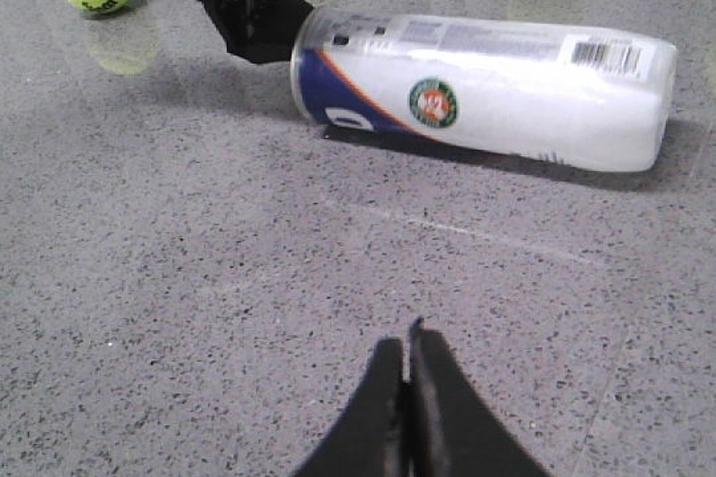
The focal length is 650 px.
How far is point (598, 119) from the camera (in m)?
0.32
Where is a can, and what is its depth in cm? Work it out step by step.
Pixel: (572, 94)
Edge pixels: (295, 48), (669, 110)
Size in the image = sqrt((669 - 295)^2 + (110 - 48)^2) = 379 px
True size ≈ 20.7 cm
Depth = focal length * true size / size in the image = 650 * 20.7 / 379 = 35.5 cm
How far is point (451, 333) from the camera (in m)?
0.29
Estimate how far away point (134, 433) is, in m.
0.27
